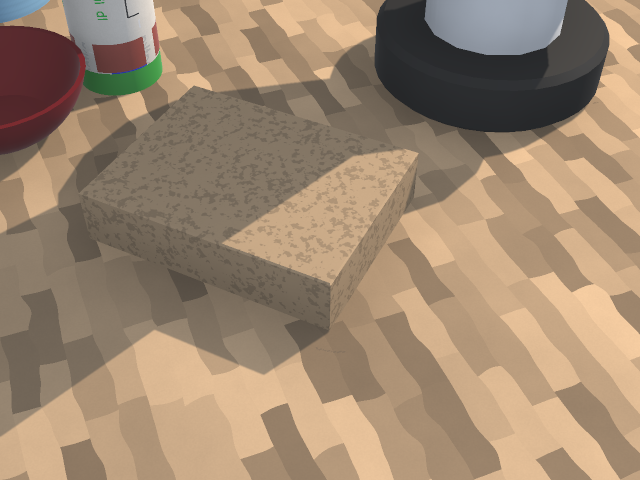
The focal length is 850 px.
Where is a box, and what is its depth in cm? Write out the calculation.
Pixel: (254, 202)
Opposite edges: (128, 147), (383, 245)
Apparent size = sqrt((383 - 128)^2 + (245 - 147)^2) = 273 px
Actual size ≈ 13.5 cm
Distance from the camera = focal length * actual size / apparent size = 850 * 13.5 / 273 = 42.0 cm
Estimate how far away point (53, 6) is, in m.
0.584
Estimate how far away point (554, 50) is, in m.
0.481
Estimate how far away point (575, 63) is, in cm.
47.1
